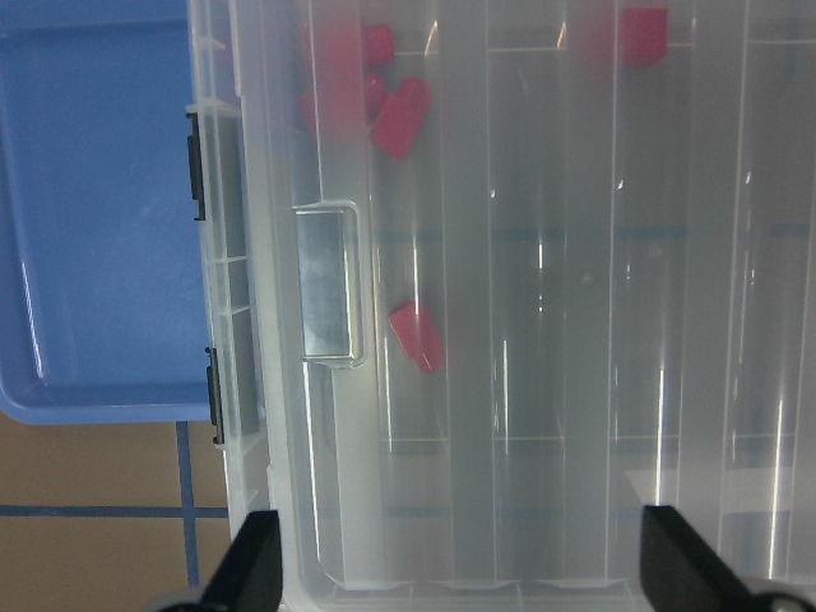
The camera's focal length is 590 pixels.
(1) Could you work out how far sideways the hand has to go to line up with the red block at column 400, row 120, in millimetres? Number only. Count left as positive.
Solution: 19
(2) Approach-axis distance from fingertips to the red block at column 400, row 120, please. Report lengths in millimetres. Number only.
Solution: 150
